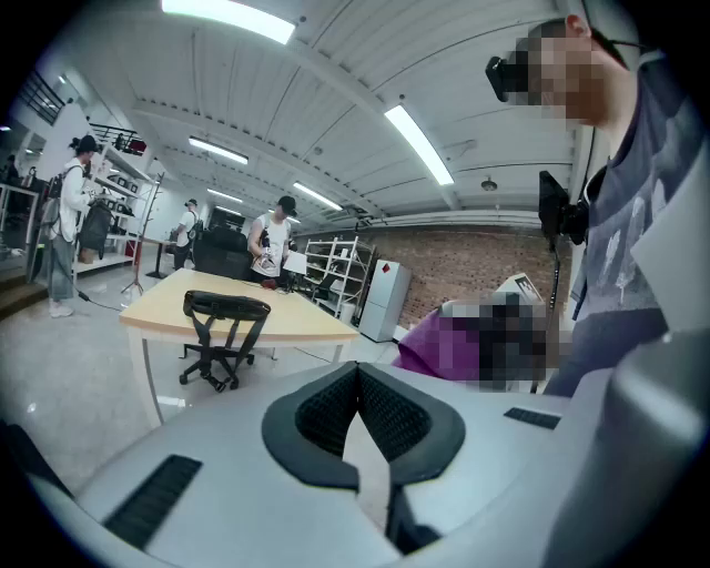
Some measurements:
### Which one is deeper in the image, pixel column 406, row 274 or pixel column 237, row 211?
Pixel column 237, row 211

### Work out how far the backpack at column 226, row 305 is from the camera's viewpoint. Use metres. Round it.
Roughly 0.6 m

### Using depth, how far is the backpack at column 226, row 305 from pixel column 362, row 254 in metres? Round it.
Roughly 4.2 m

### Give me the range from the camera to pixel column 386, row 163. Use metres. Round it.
Roughly 2.3 m

